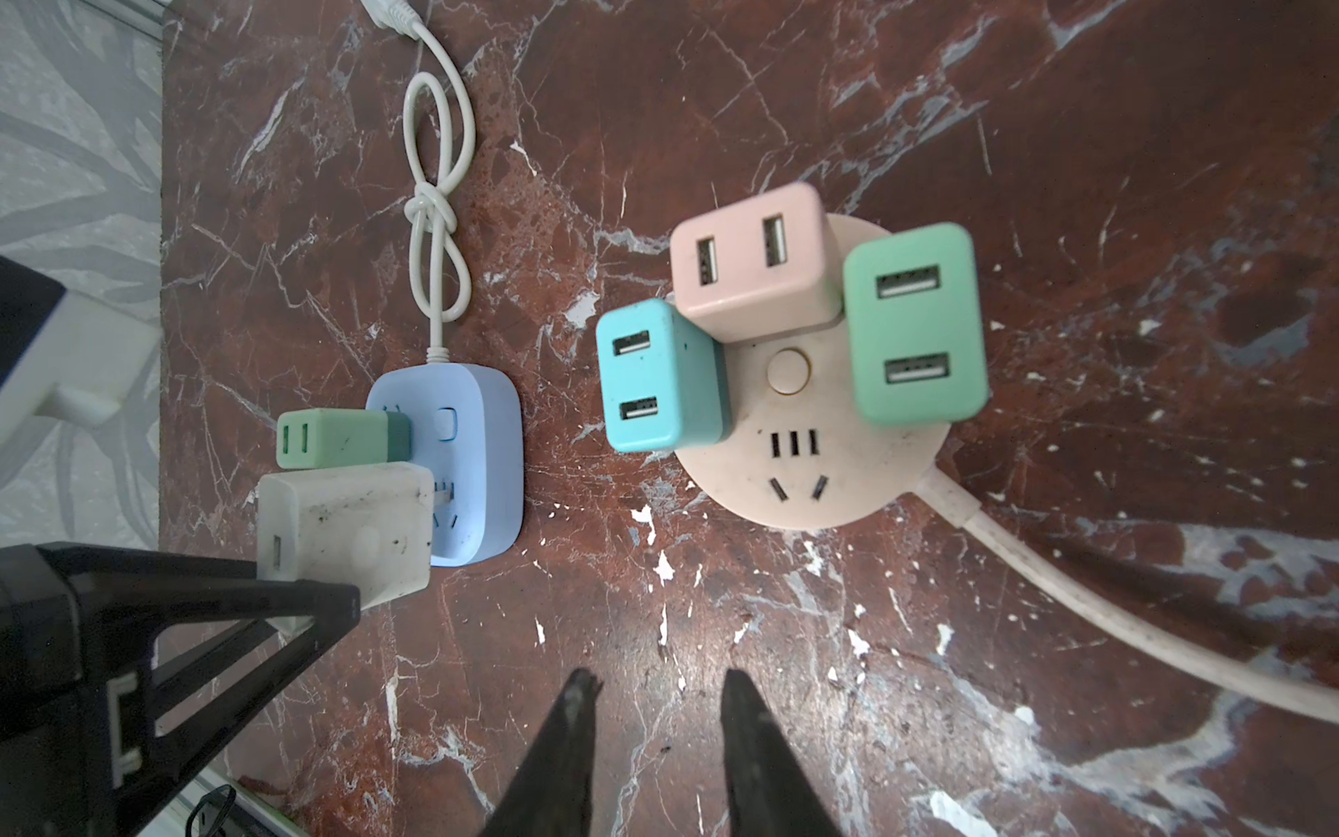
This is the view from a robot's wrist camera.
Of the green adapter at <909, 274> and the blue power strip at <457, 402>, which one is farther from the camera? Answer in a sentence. Of the blue power strip at <457, 402> and the green adapter at <909, 274>, the one sitting further away is the blue power strip.
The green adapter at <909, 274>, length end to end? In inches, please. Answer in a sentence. The maximum extent of the green adapter at <909, 274> is roughly 1.6 inches.
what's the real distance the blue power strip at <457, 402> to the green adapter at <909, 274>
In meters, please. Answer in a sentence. Going straight from the blue power strip at <457, 402> to the green adapter at <909, 274> covers 0.203 meters.
